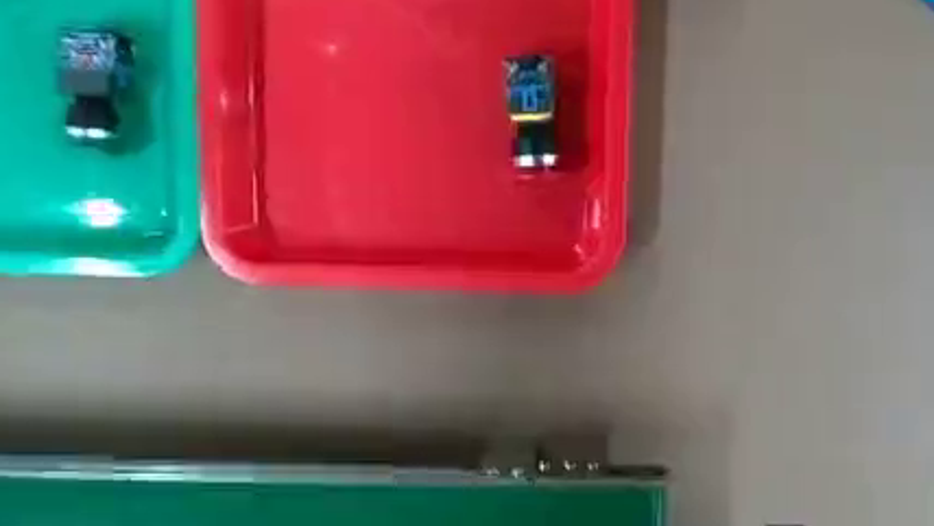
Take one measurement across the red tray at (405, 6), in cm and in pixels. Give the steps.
Actual size ≈ 26.1 cm
Edges: (201, 5), (633, 9)
Size in the image = √((633 - 201)² + (9 - 5)²) = 432 px
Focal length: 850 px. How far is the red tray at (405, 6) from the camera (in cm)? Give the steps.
Depth = focal length × actual size / size in the image = 850 × 26.1 / 432 = 51.4 cm
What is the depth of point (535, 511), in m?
0.498
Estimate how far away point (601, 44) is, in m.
0.519
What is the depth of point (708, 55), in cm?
53.5
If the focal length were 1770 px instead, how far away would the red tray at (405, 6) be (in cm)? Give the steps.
Depth = focal length × actual size / size in the image = 1770 × 26.1 / 432 = 106.9 cm
